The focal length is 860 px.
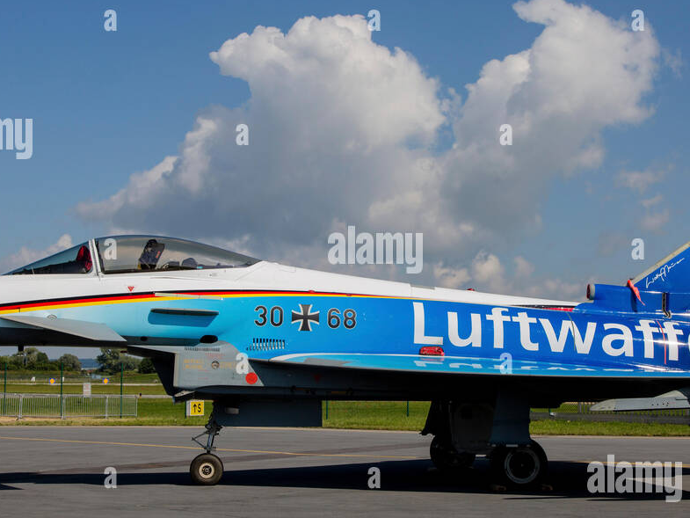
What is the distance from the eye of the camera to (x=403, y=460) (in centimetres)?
1938

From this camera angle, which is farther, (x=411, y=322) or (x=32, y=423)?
(x=32, y=423)

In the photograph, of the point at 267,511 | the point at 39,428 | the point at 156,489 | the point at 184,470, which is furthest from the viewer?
the point at 39,428

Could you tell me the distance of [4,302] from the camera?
1377 centimetres

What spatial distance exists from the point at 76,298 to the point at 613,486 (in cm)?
965

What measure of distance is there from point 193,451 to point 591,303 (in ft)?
36.6

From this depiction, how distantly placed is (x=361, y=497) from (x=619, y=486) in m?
4.82

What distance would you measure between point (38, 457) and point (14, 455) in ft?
2.79

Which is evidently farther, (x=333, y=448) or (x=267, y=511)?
(x=333, y=448)

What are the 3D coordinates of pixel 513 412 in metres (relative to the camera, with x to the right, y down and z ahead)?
(2.84, 2.59, 14.31)

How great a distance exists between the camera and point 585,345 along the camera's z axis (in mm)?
14552

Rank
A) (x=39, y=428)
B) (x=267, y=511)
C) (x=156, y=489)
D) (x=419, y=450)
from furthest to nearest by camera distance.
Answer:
1. (x=39, y=428)
2. (x=419, y=450)
3. (x=156, y=489)
4. (x=267, y=511)

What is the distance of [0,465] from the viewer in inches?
711

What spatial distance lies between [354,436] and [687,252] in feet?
48.4

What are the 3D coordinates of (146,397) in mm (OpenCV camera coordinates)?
(-14401, 10106, 62654)

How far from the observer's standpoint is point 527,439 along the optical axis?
14334 millimetres

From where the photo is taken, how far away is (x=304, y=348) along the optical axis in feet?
47.0

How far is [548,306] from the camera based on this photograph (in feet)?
49.8

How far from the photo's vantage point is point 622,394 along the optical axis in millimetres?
14736

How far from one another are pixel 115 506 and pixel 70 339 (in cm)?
304

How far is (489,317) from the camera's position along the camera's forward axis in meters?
14.7

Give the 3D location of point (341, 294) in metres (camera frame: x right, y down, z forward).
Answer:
(-0.06, 0.61, 14.73)

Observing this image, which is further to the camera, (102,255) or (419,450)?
(419,450)
